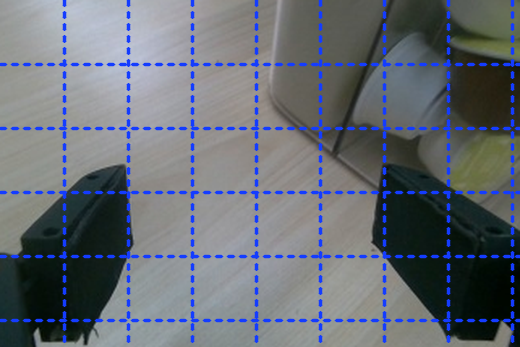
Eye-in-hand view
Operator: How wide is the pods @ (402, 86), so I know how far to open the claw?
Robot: Best guess: 3.4 cm.
